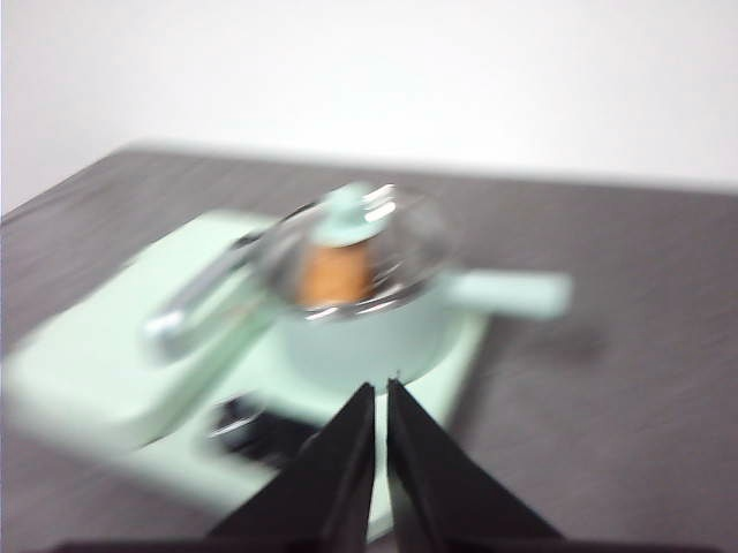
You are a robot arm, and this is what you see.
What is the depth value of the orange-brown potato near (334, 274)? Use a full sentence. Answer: The depth of the orange-brown potato near (334, 274) is 392 mm.
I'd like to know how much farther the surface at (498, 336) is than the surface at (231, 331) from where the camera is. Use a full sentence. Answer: The distance from the camera to the surface at (498, 336) exceeds that to the surface at (231, 331) by 68 mm.
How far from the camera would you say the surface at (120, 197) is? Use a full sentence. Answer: The surface at (120, 197) sits 853 mm from the camera.
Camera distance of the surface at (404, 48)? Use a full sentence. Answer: The surface at (404, 48) has a depth from the camera of 726 mm.
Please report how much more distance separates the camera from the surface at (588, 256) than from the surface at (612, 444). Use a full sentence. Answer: The depth gap between the surface at (612, 444) and the farther surface at (588, 256) is 188 mm.
